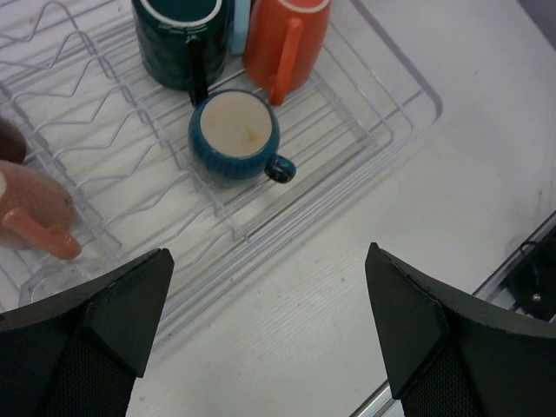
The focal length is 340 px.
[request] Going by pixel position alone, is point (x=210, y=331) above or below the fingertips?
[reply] Point (x=210, y=331) appears below the fingertips in the 2D image.
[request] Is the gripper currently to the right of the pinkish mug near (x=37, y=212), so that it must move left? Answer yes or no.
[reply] yes
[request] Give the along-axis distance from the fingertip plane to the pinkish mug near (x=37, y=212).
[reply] Projected onto the approach axis, the distance from the fingertips to the pinkish mug near (x=37, y=212) comes to 9 cm.
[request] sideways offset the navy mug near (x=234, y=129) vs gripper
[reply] In the left-right direction, the navy mug near (x=234, y=129) is displaced from the claw by 3 cm left.
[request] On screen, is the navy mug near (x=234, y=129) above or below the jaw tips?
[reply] The navy mug near (x=234, y=129) appears above the jaw tips in the picture.
